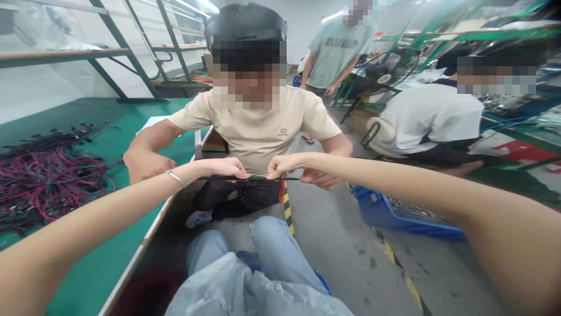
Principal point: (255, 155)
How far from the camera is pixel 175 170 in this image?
0.224 m

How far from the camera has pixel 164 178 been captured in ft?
0.673

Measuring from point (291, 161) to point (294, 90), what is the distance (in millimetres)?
405

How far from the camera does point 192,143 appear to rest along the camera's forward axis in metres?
0.733

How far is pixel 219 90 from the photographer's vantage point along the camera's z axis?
18.38 inches

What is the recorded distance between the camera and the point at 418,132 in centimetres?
96.5

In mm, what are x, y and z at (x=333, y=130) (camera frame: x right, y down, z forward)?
(305, -131, 537)

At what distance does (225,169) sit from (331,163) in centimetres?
19.4

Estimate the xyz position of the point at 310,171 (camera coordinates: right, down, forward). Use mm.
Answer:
(126, 51, 319)

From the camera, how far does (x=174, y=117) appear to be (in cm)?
51.2

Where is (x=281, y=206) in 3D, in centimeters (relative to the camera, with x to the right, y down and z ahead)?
(23.2, 61.5, 122.7)

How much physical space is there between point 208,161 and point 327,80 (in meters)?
1.797

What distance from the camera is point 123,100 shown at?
112.2 cm

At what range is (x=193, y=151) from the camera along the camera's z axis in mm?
678

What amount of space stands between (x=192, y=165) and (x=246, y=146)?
14.62 inches

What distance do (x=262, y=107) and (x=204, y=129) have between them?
414 millimetres

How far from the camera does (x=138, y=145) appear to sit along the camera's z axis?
33.2cm
